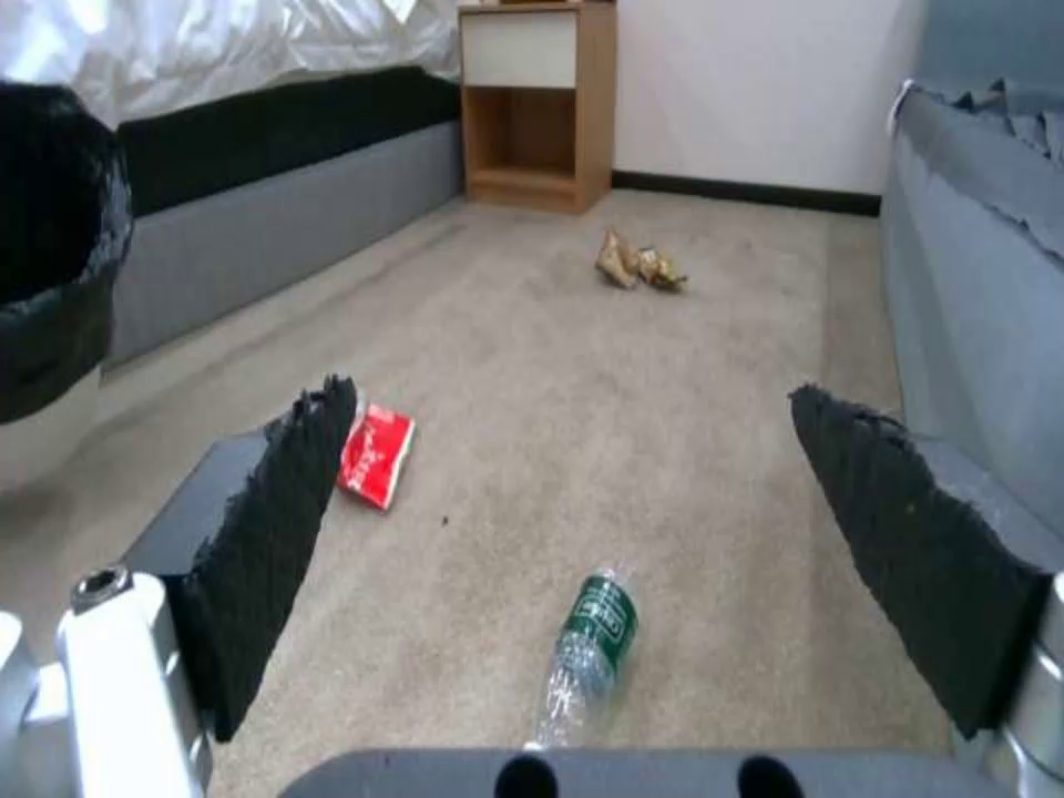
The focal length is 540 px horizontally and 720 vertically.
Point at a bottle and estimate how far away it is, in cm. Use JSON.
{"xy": [600, 627], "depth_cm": 47.6}
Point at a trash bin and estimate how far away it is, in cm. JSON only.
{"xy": [64, 186], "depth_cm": 61.7}
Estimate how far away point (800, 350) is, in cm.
99.3
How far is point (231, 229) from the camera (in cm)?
112.4
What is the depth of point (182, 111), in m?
1.019
